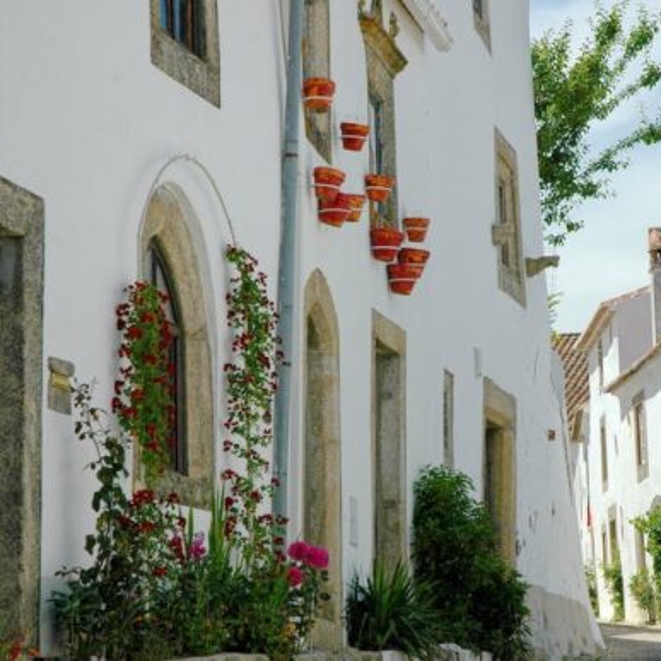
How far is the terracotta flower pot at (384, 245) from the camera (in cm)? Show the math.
Endpoints: (386, 226), (386, 263)
Actual size ≈ 26.0 cm
Apparent size = 263 - 226 = 37 px
Focal length ≈ 2060 px
Distance = focal length * actual size / apparent size = 2060 * 26.0 / 37 = 1447.6 cm
